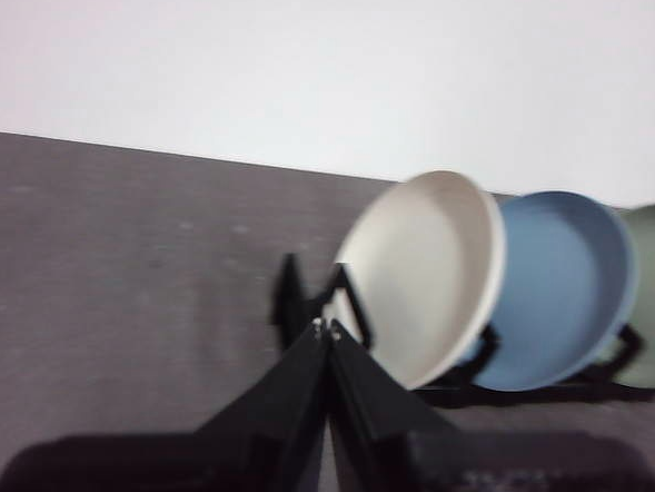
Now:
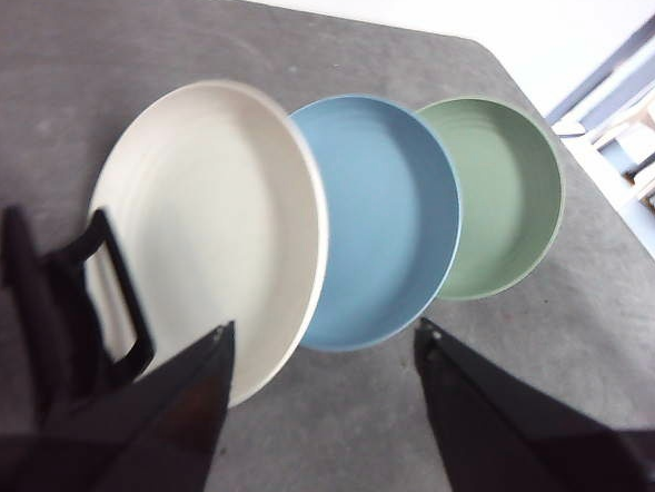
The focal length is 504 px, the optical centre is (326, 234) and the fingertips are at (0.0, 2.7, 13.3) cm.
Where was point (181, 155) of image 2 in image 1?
[400, 229]
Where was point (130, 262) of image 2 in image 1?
[362, 294]
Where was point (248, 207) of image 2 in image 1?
[448, 253]
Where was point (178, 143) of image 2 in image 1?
[398, 222]
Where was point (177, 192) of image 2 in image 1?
[395, 255]
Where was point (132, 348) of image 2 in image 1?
[364, 341]
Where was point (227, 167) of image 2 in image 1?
[432, 230]
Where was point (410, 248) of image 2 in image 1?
[588, 314]
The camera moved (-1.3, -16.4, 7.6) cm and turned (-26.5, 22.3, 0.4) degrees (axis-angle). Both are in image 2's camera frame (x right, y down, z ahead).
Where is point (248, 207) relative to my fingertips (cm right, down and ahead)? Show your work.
Match in image 1: (448, 253)
Lens distortion: small
Without the rotation = (448, 253) rotated by (26.5, -22.3, -0.4) degrees = (247, 4)
Parallax in y = 4 − 207 = -203 px
Pixels from centre = 4 − 234 = -230 px
Depth = (focal length × move down − pixels from centre × move ahead) ÷ parallax = (504 × (-16.4) − (-230) × 7.6) ÷ (-203) = (-8265.6 − (-1748)) ÷ (-203) = -6517.6 ÷ (-203) = 32.1 cm
Right of the camera = (x − centre x) × depth ÷ focal length = (248 − 326) × 32.1 ÷ 504 = -5.0 cm
Down from the camera = (y − centre y) × depth ÷ focal length = (207 − 234) × 32.1 ÷ 504 = -1.7 cm
Offset = (right, down, depth) − fingertips = (-5.0, -1.7, 32.1) − (0.0, 2.7, 13.3) = (-5.0, -4.4, 18.8) cm
If I closed now, would that point be between the fingertips? no
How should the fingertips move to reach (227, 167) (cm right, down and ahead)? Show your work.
Match in image 1: (432, 230)
Lens distortion: small
Without the rotation = (432, 230) rotated by (26.5, -22.3, -0.4) degrees = (229, -25)
Parallax in y = -25 − 167 = -192 px
Pixels from centre = -25 − 234 = -259 px
Depth = (focal length × move down − pixels from centre × move ahead) ÷ parallax = (504 × (-16.4) − (-259) × 7.6) ÷ (-192) = (-8265.6 − (-1968.4)) ÷ (-192) = -6297.2 ÷ (-192) = 32.8 cm
Right of the camera = (x − centre x) × depth ÷ focal length = (227 − 326) × 32.8 ÷ 504 = -6.4 cm
Down from the camera = (y − centre y) × depth ÷ focal length = (167 − 234) × 32.8 ÷ 504 = -4.4 cm
Offset = (right, down, depth) − fingertips = (-6.4, -4.4, 32.8) − (0.0, 2.7, 13.3) = (-6.4, -7.1, 19.5) cm
If I closed now, would that point be between the fingertips? no
